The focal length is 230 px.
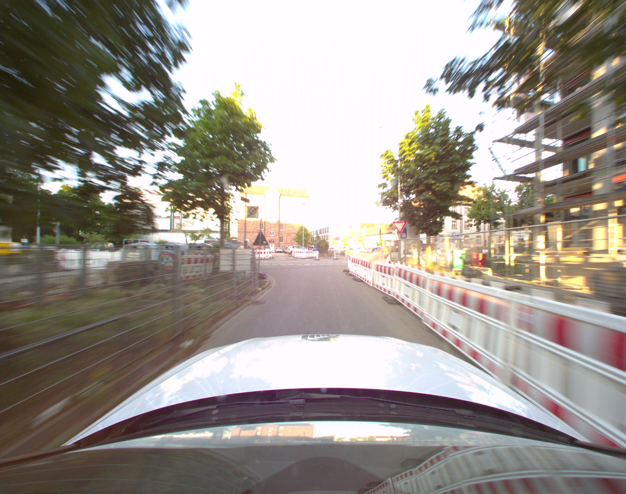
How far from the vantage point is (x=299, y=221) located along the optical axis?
73.8 metres

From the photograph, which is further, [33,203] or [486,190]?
[486,190]

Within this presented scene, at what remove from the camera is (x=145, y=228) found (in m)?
4.80

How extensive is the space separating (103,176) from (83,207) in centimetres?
90

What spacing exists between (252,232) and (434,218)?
206ft

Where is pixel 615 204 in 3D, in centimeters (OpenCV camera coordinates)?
(1079, -147, 847)

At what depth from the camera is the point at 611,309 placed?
4.31 m

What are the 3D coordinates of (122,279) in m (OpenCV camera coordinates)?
(-6.52, 1.11, 7.82)

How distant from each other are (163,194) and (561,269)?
50.8 ft

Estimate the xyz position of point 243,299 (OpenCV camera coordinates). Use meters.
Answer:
(-2.24, 1.62, 7.14)

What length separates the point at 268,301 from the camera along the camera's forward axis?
7210 mm

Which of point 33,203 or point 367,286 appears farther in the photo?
point 367,286

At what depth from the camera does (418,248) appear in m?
15.9

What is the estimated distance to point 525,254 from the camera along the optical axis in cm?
1150

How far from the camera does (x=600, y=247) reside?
8929mm

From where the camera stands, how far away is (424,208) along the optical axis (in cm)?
1309

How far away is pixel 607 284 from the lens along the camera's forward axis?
488cm

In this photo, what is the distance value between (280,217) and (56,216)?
7122 centimetres

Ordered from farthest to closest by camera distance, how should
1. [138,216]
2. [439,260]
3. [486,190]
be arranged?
[486,190] > [439,260] > [138,216]

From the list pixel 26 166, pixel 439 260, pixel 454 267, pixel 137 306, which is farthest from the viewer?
pixel 439 260

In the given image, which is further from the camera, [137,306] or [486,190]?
[486,190]

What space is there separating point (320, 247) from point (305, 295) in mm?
31248

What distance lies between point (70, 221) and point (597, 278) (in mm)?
8912
